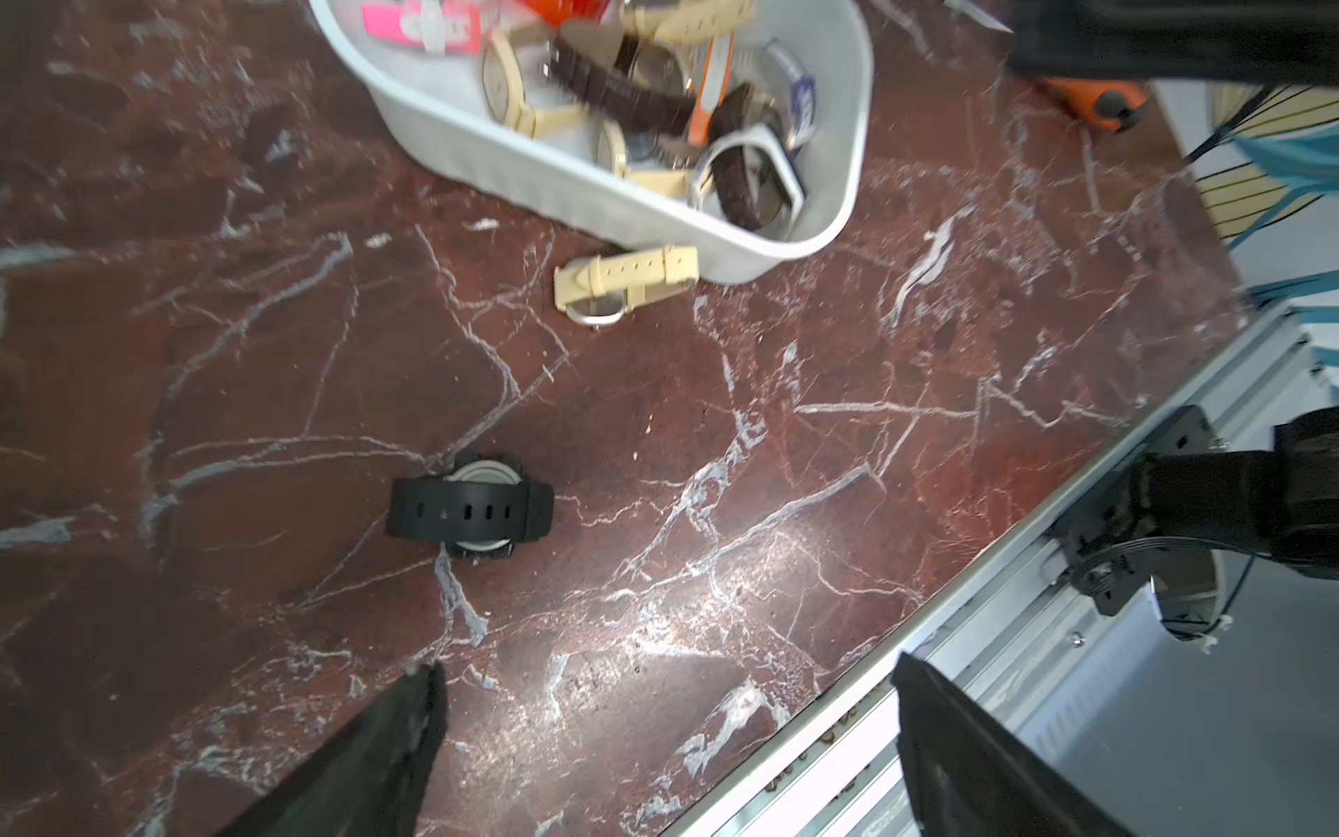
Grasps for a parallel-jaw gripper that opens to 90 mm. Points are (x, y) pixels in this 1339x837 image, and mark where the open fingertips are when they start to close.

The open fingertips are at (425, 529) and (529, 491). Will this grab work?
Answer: No

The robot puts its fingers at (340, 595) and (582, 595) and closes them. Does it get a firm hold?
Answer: No

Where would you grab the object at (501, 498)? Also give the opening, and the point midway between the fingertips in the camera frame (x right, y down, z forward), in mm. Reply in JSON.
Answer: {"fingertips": [[474, 565], [484, 456]], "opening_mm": 41, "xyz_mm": [-77, 36, 192]}

